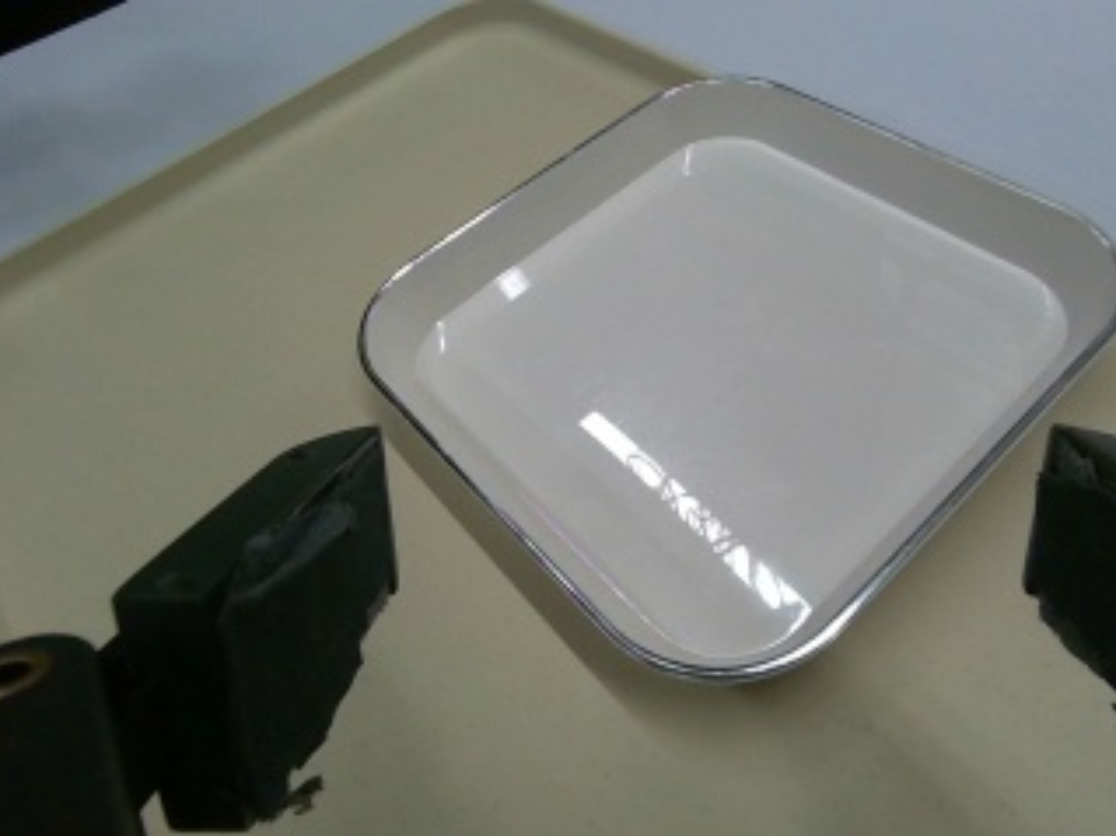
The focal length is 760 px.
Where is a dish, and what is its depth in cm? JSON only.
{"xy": [746, 376], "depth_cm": 19.7}
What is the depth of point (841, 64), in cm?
27.3
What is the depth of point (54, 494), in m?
0.213
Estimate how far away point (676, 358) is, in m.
0.204
